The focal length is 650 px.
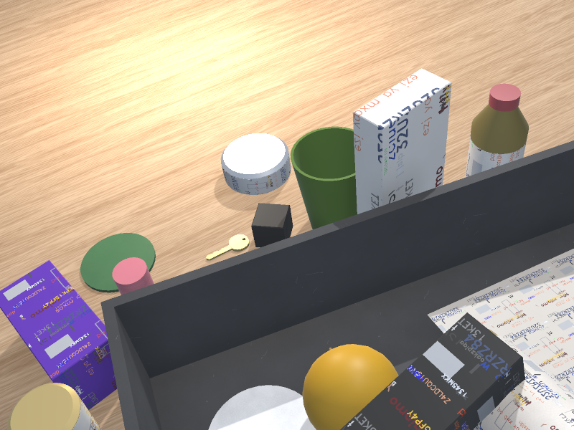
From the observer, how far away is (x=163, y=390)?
61.6 cm

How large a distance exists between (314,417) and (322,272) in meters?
0.140

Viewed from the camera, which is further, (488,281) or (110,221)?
(110,221)

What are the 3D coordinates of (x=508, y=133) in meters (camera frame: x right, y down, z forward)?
(0.227, -0.083, 0.662)

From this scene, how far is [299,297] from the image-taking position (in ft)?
2.048

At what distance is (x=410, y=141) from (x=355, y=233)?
0.098 meters

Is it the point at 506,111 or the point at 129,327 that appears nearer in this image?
the point at 129,327

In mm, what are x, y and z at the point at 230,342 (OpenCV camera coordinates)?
(-55, 125, 633)

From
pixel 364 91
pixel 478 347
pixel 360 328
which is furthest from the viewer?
pixel 364 91

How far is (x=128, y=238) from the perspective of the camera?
2.499 ft

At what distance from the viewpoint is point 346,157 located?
0.723 m

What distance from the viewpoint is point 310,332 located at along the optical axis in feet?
2.114

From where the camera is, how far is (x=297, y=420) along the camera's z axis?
576 mm

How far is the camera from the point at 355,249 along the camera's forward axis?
605 millimetres

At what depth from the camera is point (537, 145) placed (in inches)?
31.64

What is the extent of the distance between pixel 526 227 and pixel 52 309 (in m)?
0.484

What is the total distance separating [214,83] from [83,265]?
1.214 ft
